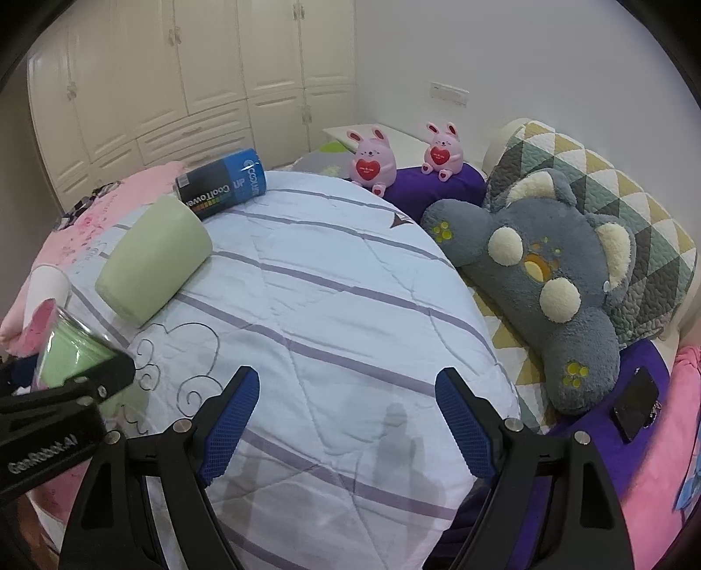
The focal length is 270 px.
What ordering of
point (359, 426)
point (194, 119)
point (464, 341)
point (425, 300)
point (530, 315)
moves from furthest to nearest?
point (194, 119)
point (530, 315)
point (425, 300)
point (464, 341)
point (359, 426)

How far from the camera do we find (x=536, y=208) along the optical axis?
0.47 metres

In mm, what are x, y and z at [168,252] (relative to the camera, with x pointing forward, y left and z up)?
(180, 141, 38)

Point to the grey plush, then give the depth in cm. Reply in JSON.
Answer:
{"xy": [547, 285], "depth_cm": 43.4}

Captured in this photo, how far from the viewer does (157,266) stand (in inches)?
6.87

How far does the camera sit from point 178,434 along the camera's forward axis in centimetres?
6.4

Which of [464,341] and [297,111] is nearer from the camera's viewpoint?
[464,341]

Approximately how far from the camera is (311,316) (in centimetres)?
18.7

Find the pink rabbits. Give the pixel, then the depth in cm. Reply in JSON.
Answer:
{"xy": [373, 159], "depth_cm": 53.1}

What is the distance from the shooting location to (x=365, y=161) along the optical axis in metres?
0.54

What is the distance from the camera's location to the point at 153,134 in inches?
44.86

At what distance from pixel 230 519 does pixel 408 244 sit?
0.25 metres

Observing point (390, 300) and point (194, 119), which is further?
point (194, 119)

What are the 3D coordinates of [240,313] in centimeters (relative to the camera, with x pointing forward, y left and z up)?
(19.1, 7.8, -1.0)

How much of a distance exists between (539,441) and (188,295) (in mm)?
249

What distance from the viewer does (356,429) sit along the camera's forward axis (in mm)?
135

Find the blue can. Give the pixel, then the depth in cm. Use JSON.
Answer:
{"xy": [223, 182], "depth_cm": 26.5}

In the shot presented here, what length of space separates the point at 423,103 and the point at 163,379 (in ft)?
4.75

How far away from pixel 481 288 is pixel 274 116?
164.9 centimetres

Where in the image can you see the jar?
(70,346)

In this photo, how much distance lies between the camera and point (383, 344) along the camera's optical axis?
16.9cm

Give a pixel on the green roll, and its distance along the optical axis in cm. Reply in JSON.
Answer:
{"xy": [153, 259], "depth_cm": 17.1}
